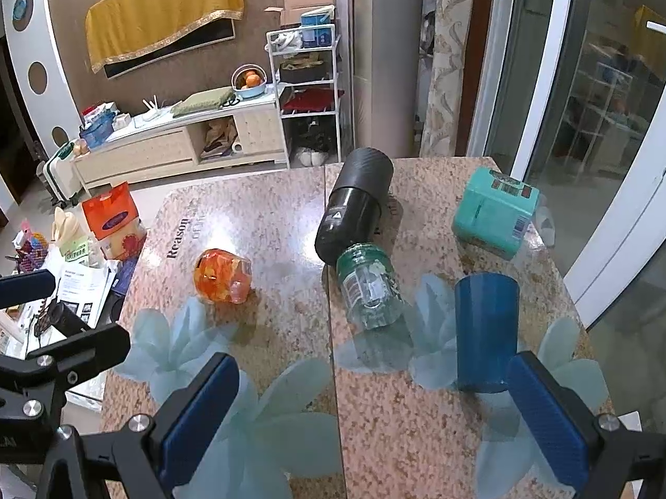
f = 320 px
### Pulling a blind down over this picture from the top, which disappears first: the black cylinder near [361, 188] or the blue cup?
A) the black cylinder
B) the blue cup
A) the black cylinder

### Measuring each object's horizontal distance from the right edge of the image, which is closer, the blue cup or the black cylinder near [361, 188]?
A) the blue cup
B) the black cylinder
A) the blue cup

### In the image, which direction should the black cylinder near [361, 188] be nudged to increase its distance from the blue cup, left or right?
A) right
B) left
B) left

